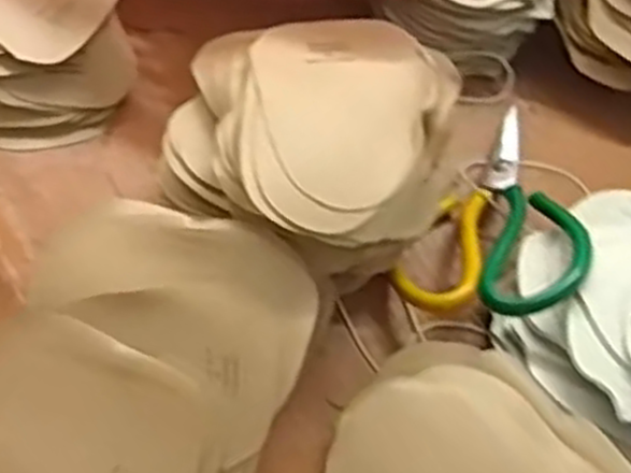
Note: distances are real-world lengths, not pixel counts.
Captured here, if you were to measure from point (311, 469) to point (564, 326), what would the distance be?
157mm

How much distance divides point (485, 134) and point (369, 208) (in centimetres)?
19.3

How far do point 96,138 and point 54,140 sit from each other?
28mm

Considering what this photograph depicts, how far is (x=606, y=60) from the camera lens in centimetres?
61.9

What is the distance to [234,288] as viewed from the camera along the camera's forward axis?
1.451 ft

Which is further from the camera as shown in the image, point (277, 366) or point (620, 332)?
point (620, 332)

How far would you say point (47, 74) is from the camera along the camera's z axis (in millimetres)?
527

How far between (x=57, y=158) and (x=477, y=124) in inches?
11.43

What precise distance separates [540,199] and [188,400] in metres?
0.25

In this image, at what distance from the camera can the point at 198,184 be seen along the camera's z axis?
495mm

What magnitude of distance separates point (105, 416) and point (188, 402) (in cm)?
4.4

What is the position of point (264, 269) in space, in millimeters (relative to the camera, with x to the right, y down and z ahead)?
(-29, 17, 450)

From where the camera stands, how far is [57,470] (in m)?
0.42

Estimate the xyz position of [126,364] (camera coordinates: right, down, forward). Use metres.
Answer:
(-0.100, 0.068, 0.431)

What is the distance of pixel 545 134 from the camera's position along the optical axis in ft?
2.06

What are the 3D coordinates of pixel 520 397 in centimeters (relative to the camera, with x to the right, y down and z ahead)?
(10.1, 8.2, 46.2)

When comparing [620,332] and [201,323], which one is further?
[620,332]

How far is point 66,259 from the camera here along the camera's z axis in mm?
468

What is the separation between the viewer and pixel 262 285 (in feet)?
1.47

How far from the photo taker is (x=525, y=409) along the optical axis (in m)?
0.46
